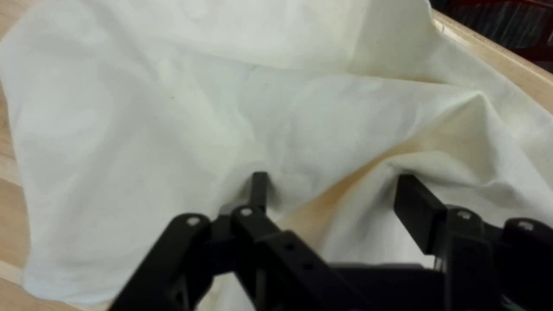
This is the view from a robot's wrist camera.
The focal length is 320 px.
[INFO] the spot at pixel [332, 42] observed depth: 20 centimeters
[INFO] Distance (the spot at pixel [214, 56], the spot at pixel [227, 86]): 2 centimeters
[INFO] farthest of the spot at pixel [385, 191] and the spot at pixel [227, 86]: the spot at pixel [227, 86]
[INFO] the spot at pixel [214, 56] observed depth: 19 centimeters
